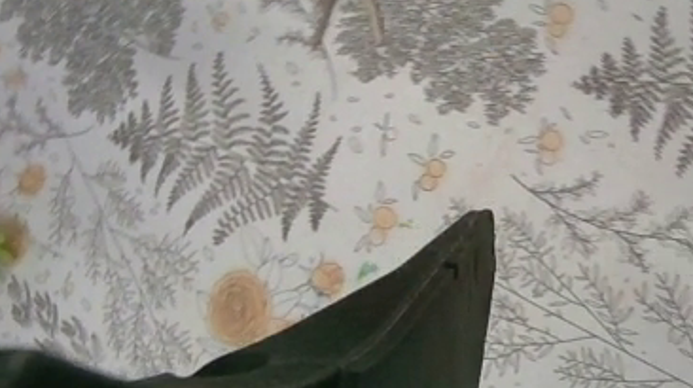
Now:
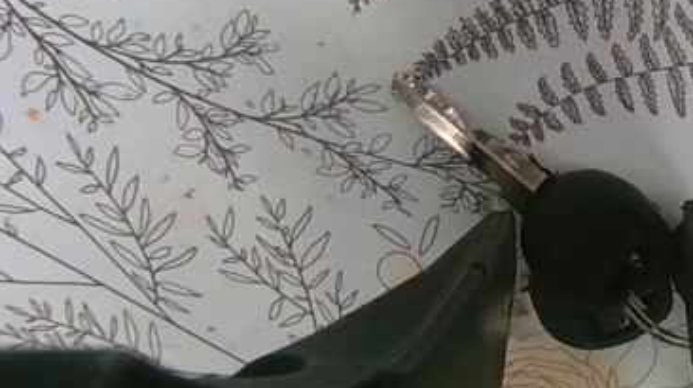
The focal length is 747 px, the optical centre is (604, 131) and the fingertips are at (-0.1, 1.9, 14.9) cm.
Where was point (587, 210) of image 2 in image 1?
out of view
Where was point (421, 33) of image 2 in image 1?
out of view
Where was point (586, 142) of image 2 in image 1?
out of view
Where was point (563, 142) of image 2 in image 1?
out of view
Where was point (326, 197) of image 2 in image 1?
[683, 267]
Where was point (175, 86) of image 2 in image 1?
[616, 230]
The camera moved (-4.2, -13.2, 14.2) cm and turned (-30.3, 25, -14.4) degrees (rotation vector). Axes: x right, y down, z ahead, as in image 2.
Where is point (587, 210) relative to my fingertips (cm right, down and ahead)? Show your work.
In image 1: out of view, so can't triangulate
Depth ≈ 14.4 cm
Right of the camera = (x - centre x) · depth / focal length = (587 - 604) · 14.4 / 747 = -0.3 cm
Down from the camera = (y - centre y) · depth / focal length = (210 - 131) · 14.4 / 747 = 1.5 cm
Offset = (right, down, depth) - fingertips = (-0.3, 1.5, 14.4) - (-0.1, 1.9, 14.9) = (-0.2, -0.4, -0.5) cm
Would closing now pinch that exact spot? yes
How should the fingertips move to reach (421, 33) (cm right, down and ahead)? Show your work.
In image 1: out of view, so can't triangulate
Depth ≈ 13.7 cm
Right of the camera = (x - centre x) · depth / focal length = (421 - 604) · 13.7 / 747 = -3.4 cm
Down from the camera = (y - centre y) · depth / focal length = (33 - 131) · 13.7 / 747 = -1.8 cm
Offset = (right, down, depth) - fingertips = (-3.4, -1.8, 13.7) - (-0.1, 1.9, 14.9) = (-3.3, -3.7, -1.2) cm
Would closing now pinch that exact spot? no
